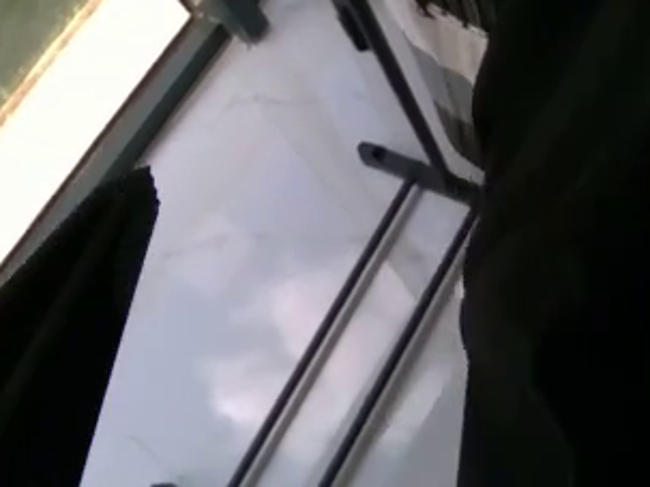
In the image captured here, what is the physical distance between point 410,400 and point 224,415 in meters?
0.332

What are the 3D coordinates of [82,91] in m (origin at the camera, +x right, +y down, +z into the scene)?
(-0.503, -0.318, 1.471)

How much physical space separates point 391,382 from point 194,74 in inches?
32.37

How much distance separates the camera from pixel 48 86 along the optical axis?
55.69 inches

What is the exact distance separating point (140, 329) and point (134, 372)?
8.1 centimetres

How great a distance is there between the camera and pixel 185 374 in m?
1.303

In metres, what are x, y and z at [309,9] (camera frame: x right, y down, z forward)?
(-0.033, -0.523, 1.547)

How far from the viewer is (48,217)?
1500mm

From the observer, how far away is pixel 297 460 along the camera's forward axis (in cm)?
118.8

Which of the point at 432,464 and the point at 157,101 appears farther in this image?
the point at 157,101

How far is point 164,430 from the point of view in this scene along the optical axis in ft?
4.183

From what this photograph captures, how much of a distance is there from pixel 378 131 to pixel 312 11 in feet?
1.216

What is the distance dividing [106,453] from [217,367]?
0.248 m

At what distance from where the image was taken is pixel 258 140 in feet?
4.757

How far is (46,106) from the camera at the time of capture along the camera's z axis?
4.695 feet

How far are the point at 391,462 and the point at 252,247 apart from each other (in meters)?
0.476

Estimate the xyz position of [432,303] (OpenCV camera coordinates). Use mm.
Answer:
(184, 103, 1202)

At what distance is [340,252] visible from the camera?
1293mm

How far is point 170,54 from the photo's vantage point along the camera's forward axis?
1.560m
